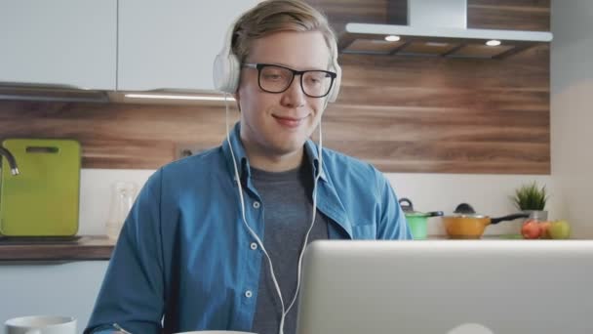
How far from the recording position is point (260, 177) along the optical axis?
156cm

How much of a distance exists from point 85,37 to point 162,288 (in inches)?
70.9

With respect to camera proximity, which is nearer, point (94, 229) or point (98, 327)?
point (98, 327)

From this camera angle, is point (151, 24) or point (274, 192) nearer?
point (274, 192)

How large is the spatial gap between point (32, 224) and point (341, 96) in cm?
145

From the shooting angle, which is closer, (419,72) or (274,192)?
(274,192)

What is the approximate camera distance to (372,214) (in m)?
1.62

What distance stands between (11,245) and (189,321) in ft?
5.02

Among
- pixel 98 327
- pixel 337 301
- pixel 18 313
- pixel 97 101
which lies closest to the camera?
pixel 337 301

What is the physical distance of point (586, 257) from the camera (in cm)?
80

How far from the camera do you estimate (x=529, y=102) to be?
3.75 metres

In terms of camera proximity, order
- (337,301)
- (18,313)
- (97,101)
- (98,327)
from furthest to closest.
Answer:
(97,101) → (18,313) → (98,327) → (337,301)

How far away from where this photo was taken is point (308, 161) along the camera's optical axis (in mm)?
1595

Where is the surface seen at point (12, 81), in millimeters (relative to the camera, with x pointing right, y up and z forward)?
(-1083, 325, 2936)

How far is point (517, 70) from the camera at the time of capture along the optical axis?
3.75 metres

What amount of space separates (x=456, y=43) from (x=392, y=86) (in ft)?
1.30

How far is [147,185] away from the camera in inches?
60.2

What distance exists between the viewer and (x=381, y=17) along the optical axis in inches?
140

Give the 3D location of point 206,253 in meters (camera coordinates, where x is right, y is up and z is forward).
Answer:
(-0.17, -0.16, 1.47)

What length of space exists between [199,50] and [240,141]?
1553 mm

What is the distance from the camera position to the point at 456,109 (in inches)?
144

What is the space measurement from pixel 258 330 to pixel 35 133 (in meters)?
2.16

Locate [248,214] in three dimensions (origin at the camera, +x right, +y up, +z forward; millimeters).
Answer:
(-95, -93, 1515)
